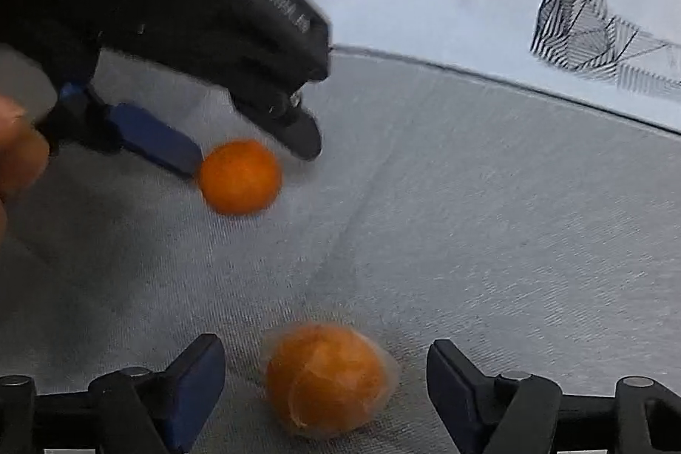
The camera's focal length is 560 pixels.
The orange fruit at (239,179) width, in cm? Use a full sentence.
The orange fruit at (239,179) is roughly 3.7 centimeters across.
